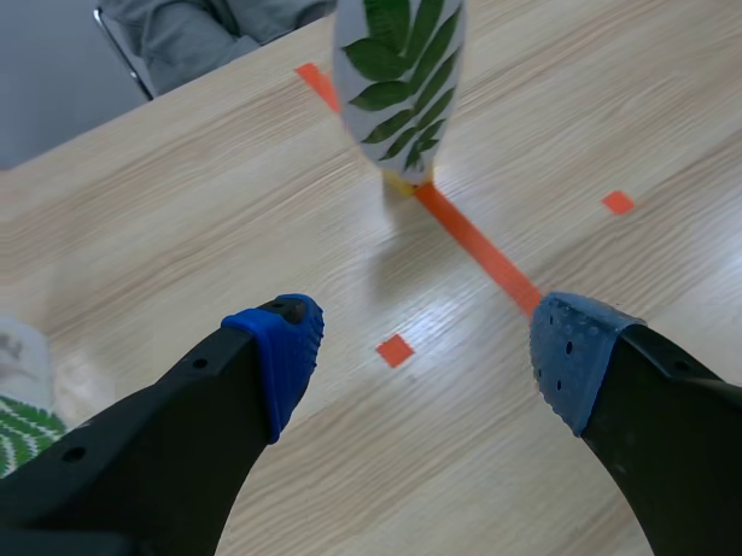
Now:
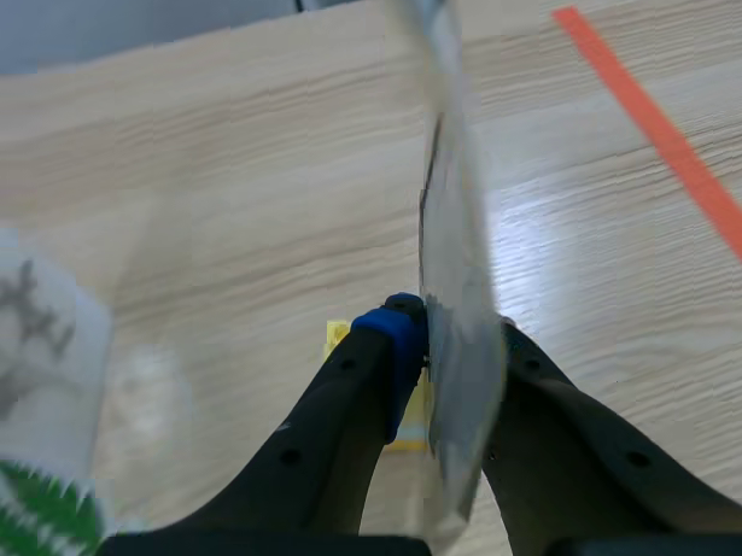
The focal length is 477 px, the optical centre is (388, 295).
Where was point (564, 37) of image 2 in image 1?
[306, 85]
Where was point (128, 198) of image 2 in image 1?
[37, 265]
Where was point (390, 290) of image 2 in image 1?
[215, 270]
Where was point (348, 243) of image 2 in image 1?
[186, 251]
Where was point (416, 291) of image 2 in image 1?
[231, 266]
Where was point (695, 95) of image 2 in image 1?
hidden
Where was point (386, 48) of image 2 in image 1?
[192, 122]
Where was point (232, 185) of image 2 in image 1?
[106, 237]
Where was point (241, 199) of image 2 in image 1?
[114, 244]
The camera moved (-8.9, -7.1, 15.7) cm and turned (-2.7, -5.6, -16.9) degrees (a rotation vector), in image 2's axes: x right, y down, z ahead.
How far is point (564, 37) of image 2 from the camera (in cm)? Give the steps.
In image 1: (306, 85)
Lens distortion: small
With the camera's turn undone = (306, 85) rotated by (2.7, 5.6, 16.9) degrees = (420, 51)
Disparity in x = 420 − 564 = -144 px
Pixels from centre = 420 − 388 = 32 px
Depth = (focal length × move right − pixels from centre × move ahead) ÷ disparity = (477 × (-8.9) − 32 × 15.7) ÷ (-144) = (-4245.3 − 502.4) ÷ (-144) = -4747.7 ÷ (-144) = 33.0 cm
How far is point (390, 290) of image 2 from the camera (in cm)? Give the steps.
In image 1: (215, 270)
Lens distortion: small
With the camera's turn undone = (215, 270) rotated by (2.7, 5.6, 16.9) degrees = (282, 207)
Disparity in x = 282 − 390 = -108 px
Pixels from centre = 282 − 388 = -106 px
Depth = (focal length × move right − pixels from centre × move ahead) ÷ disparity = (477 × (-8.9) − (-106) × 15.7) ÷ (-108) = (-4245.3 − (-1664.2)) ÷ (-108) = -2581.1 ÷ (-108) = 23.9 cm
